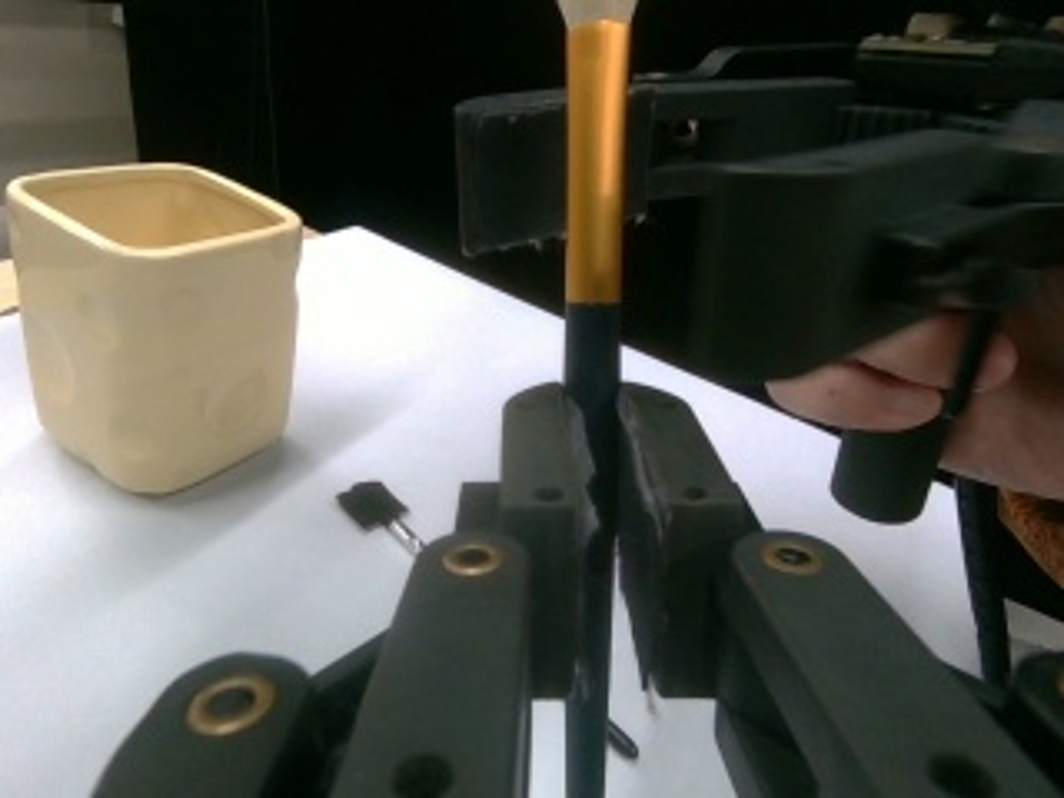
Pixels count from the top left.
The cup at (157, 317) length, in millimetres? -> It's 138 millimetres long.
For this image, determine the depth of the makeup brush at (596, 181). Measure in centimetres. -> It's about 8.6 centimetres away.
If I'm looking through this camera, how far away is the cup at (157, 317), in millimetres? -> Roughly 247 millimetres from the viewpoint.
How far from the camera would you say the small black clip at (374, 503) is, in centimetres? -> Roughly 32.0 centimetres from the viewpoint.
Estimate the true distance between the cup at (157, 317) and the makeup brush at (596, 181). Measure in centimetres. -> They're about 20.9 centimetres apart.
